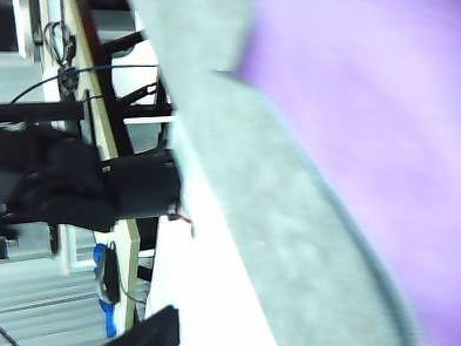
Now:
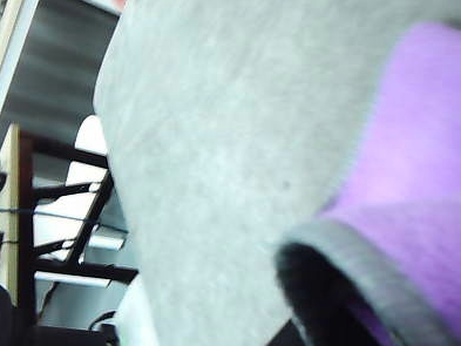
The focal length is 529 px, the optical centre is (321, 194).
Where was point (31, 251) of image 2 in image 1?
[117, 102]
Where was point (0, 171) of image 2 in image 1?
[70, 34]
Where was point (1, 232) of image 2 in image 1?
[87, 90]
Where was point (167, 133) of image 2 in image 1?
out of view
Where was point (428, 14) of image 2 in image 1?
out of view
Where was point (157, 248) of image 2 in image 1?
[181, 83]
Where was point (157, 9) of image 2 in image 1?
out of view
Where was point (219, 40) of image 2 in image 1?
out of view
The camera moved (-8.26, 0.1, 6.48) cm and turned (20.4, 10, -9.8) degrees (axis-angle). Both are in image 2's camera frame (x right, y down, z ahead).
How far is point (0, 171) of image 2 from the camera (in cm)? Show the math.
Same point in image 1: (70, 34)
Lens distortion: small
Without the rotation = (70, 34) rotated by (-20.4, -10, 9.8) degrees = (-18, 171)
Shift in x = -18 − 0 = -18 px
Pixels from centre = -18 − 321 = -339 px
Depth = (focal length × move right − pixels from centre × move ahead) / shift = (529 × (-8.26) − (-339) × 6.48) / (-18) = (-4369.54 − (-2196.72)) / (-18) = -2172.82 / (-18) = 120.7 cm
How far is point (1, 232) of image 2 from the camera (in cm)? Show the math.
Same point in image 1: (87, 90)
Lens distortion: small
Without the rotation = (87, 90) rotated by (-20.4, -10, 9.8) degrees = (-21, 229)
Shift in x = -21 − 1 = -22 px
Pixels from centre = -21 − 321 = -342 px
Depth = (focal length × move right − pixels from centre × move ahead) / shift = (529 × (-8.26) − (-342) × 6.48) / (-22) = (-4369.54 − (-2216.16)) / (-22) = -2153.38 / (-22) = 97.9 cm
